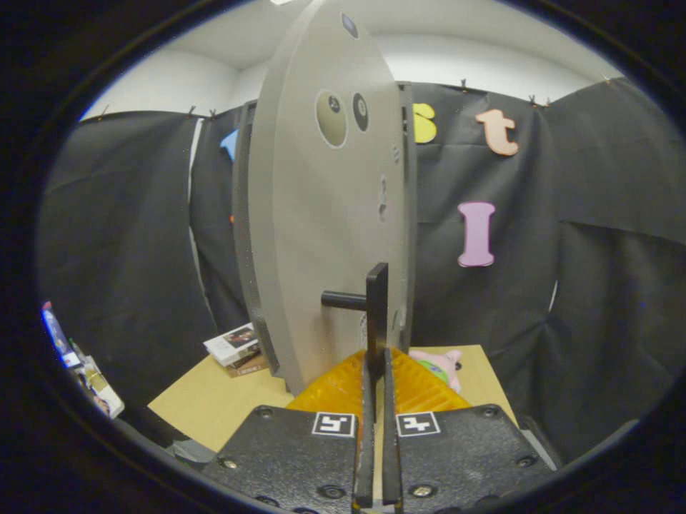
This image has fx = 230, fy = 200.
Seen from the camera, point x=552, y=267 lies at a depth of 70cm.
Between point x=234, y=321 and the pink plush toy near x=444, y=363, the one closer to the camera is the pink plush toy near x=444, y=363.
Of point x=181, y=273 and point x=527, y=318, the one sitting further away is point x=181, y=273.
Point x=510, y=223 is at a depth of 76cm.
